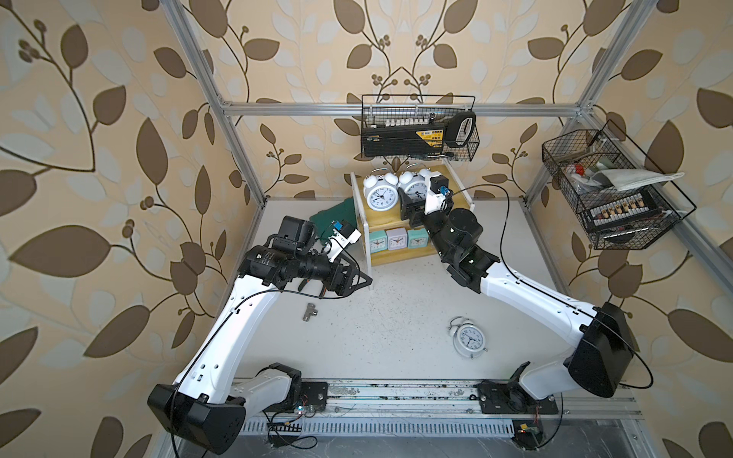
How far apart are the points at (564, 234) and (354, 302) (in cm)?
80.9
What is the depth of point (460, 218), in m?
0.541
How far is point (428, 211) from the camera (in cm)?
63.4
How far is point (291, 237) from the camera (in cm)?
53.8
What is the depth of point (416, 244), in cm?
86.7
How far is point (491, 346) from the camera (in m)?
0.872
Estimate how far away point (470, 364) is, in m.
0.799
